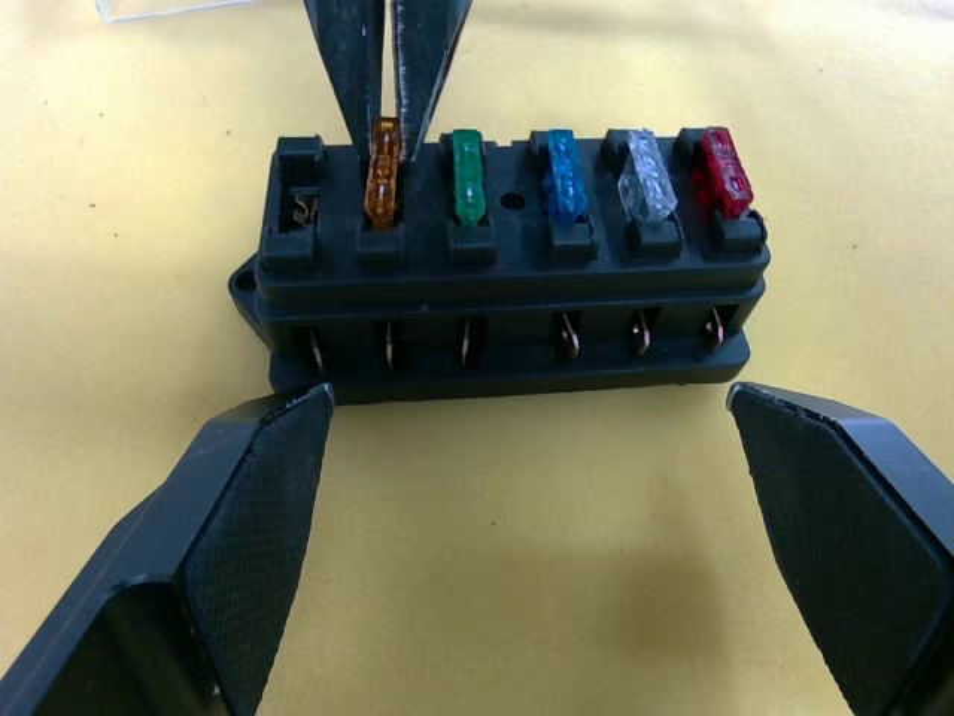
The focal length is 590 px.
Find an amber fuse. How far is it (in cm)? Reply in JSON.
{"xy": [380, 190], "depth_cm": 9.8}
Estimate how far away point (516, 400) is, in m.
0.120
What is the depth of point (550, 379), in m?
0.113
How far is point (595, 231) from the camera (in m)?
0.106
